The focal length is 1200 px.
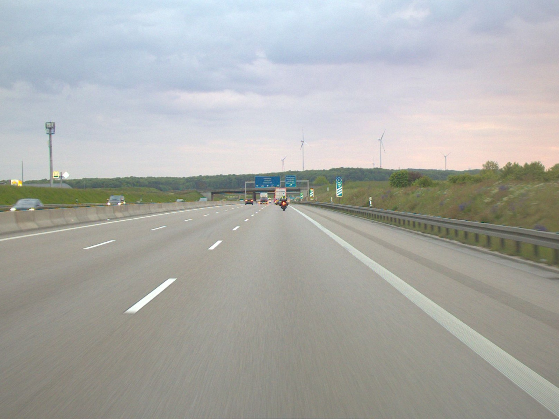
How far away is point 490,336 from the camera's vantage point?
12.8 meters

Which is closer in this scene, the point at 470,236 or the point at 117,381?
the point at 117,381

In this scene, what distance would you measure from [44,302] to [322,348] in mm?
6218

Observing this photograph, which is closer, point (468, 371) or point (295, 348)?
point (468, 371)

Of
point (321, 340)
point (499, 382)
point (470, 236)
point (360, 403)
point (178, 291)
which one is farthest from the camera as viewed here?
point (470, 236)

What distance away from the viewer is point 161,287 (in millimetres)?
19429

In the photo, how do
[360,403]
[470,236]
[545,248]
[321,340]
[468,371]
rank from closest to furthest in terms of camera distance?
[360,403] → [468,371] → [321,340] → [545,248] → [470,236]

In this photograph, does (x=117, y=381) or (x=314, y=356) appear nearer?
(x=117, y=381)

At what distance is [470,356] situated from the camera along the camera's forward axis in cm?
1122

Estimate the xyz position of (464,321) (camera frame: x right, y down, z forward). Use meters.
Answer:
(2.21, 1.34, 14.33)

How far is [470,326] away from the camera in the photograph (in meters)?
13.8

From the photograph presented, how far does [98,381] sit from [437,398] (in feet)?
8.97

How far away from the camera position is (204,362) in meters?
10.8

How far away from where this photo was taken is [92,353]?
1135 centimetres

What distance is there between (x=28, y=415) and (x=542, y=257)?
19.7 m

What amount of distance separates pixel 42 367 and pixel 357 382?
2804mm

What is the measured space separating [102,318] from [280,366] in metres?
4.54

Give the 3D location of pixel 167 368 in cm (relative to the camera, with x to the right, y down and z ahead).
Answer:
(-97, 136, 1033)

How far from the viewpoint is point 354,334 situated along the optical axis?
12947 mm

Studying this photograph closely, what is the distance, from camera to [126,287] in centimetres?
1942

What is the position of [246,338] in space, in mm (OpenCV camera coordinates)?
(-348, 1367, 12777)

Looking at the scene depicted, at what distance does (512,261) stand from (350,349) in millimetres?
15772

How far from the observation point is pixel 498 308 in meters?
15.9
